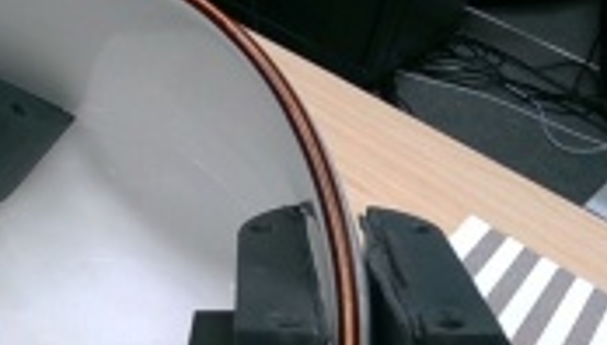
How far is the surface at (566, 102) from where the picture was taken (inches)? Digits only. 87
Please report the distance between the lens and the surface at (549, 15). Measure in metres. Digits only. 2.25
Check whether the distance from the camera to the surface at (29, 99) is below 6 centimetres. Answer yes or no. no
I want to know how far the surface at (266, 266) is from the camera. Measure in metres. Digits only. 0.09
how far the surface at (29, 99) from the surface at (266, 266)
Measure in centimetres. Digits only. 5
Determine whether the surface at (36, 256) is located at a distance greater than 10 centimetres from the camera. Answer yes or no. yes
